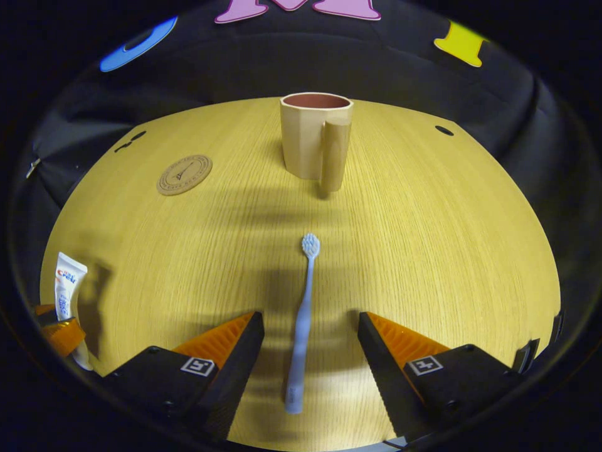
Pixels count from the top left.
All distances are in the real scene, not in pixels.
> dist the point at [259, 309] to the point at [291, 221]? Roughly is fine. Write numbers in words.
one hundred two millimetres
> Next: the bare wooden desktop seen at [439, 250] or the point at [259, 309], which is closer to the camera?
the point at [259, 309]
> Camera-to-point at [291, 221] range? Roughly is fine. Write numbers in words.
two hundred five millimetres
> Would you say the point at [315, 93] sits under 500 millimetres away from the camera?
yes
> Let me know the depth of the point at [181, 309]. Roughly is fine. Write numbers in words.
one hundred forty-eight millimetres
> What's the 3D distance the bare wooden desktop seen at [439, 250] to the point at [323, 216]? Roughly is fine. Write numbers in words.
one hundred thirty-six millimetres
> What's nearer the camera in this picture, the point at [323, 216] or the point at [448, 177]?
the point at [323, 216]
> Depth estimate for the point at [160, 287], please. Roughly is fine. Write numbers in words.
one hundred fifty-nine millimetres
